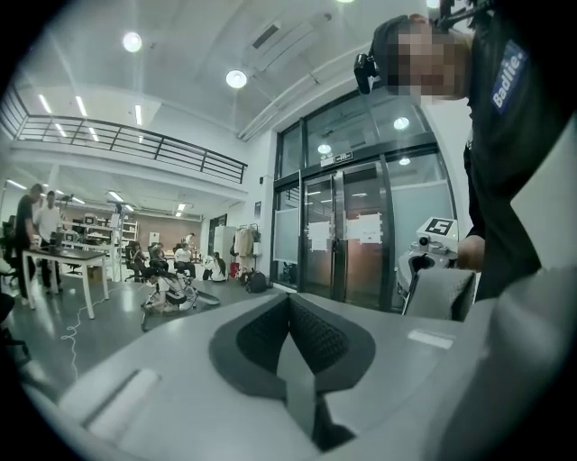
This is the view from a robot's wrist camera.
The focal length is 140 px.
Q: Checking: how far is pixel column 273, row 194 from my camera right now? Round it. Say it as you would aloud.
A: Three hundred forty-nine centimetres.
Q: I want to know how far pixel column 410, row 197 is from the camera. Round it. Say it as you would aloud.
A: One hundred fifty-one centimetres.
Q: Along the camera's depth axis, how much farther is pixel column 280, row 163 than pixel column 325, row 266? Round it. Say it as you would aloud.
A: One hundred twenty-eight centimetres.
Q: Judging from the image, how far is pixel column 325, row 266 from pixel column 374, row 164? Round it. Say it as you would aloud.
A: One hundred ninety-four centimetres.
Q: Kindly provide the distance between pixel column 273, row 194 and pixel column 410, row 197. Round it. Say it as you would aloud.
A: Two hundred ninety-two centimetres.
